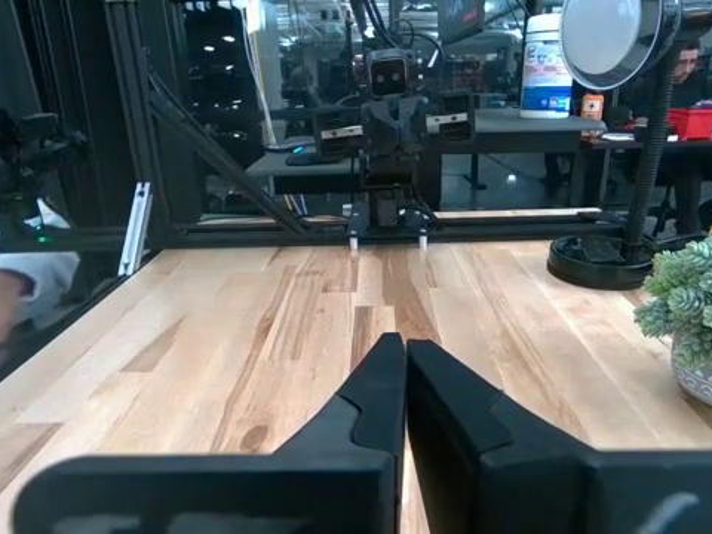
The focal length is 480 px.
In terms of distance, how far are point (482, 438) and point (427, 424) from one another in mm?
20

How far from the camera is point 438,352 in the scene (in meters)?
0.094

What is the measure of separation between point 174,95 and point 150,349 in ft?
1.407

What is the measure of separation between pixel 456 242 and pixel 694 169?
286.3 centimetres

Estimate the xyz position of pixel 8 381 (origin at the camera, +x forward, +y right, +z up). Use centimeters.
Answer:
(43.3, -31.1, -10.3)

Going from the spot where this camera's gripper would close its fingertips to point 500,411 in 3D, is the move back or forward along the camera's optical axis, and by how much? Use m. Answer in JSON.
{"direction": "back", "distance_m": 0.041}

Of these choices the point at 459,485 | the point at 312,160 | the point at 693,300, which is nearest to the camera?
the point at 459,485

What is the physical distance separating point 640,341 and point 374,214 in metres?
0.413

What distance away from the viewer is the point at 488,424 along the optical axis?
6.4 cm

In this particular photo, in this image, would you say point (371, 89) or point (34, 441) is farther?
point (371, 89)

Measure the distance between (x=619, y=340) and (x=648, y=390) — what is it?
84 mm

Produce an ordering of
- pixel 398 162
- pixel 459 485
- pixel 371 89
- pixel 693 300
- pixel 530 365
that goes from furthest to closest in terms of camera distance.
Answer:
pixel 398 162, pixel 371 89, pixel 530 365, pixel 693 300, pixel 459 485

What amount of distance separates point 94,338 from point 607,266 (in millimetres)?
581

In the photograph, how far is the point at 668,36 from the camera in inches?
17.38

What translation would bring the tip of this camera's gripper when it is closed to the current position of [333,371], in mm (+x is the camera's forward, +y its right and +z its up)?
(324, -33, -74)

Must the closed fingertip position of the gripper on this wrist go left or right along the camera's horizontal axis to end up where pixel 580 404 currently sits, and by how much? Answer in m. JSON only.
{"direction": "right", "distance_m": 0.164}

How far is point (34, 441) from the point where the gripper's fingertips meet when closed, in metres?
0.369

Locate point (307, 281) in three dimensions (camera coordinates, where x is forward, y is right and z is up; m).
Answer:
(0.629, -0.062, -0.019)

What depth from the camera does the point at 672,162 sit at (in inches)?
110.20

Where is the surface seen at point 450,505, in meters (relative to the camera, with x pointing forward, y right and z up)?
(0.071, 0.014, -0.035)

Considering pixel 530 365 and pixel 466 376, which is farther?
pixel 530 365

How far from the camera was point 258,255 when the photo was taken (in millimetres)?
729

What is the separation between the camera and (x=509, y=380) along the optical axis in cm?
40.7

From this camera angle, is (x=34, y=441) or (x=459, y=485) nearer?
(x=459, y=485)

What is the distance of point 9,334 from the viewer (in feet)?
1.693

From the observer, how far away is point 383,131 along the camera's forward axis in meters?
0.548

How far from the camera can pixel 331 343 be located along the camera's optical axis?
18.83 inches
